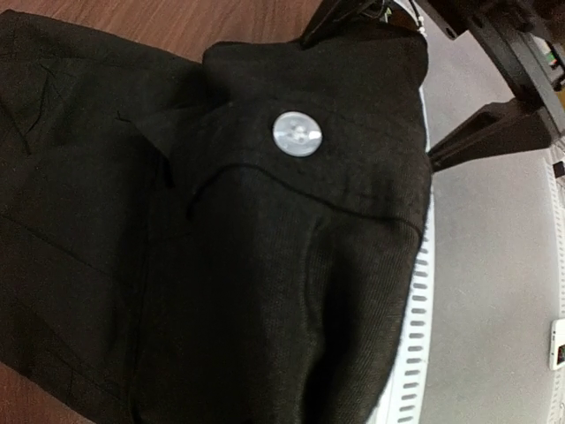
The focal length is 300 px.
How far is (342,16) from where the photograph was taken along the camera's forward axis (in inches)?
5.28

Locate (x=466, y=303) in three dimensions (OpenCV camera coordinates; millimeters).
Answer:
(177, 83, 255)

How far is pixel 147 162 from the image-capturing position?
17.5 centimetres

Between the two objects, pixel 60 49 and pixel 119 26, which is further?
pixel 119 26

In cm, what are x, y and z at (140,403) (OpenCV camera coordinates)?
(-8.3, 10.1, 13.0)

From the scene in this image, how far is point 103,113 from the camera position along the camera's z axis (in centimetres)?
17.5

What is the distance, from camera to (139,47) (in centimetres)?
19.0

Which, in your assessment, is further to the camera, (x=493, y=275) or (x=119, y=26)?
(x=493, y=275)

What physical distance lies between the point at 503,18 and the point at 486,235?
10.45 inches

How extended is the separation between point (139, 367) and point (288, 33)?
0.312 metres

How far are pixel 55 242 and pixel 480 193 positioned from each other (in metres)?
0.404

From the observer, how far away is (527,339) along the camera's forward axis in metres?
0.285

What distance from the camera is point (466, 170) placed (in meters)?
0.298

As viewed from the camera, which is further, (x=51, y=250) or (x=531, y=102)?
(x=51, y=250)

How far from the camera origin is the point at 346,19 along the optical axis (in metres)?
0.140

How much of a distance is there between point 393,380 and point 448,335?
0.240 ft

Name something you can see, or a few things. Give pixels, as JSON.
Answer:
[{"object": "black sleeve cuff", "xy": [291, 177]}, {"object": "white button", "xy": [297, 134]}]

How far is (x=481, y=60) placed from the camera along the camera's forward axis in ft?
1.309
